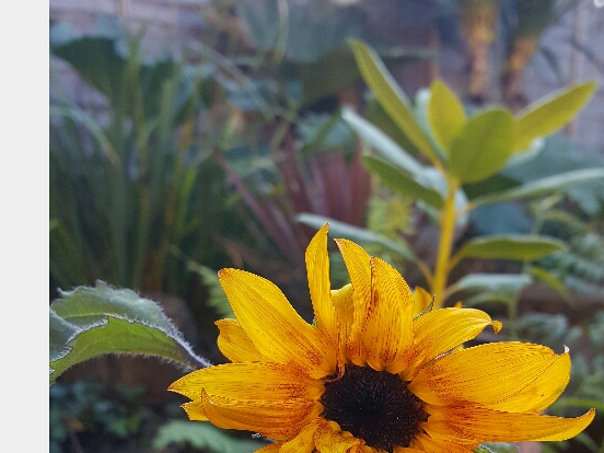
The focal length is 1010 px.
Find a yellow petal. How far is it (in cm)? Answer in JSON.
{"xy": [500, 425], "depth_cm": 30.9}
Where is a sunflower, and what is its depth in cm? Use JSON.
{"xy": [376, 403], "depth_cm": 31.3}
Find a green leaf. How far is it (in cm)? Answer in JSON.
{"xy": [112, 328], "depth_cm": 33.7}
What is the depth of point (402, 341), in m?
0.311
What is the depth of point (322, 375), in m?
0.314
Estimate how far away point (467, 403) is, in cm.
31.2
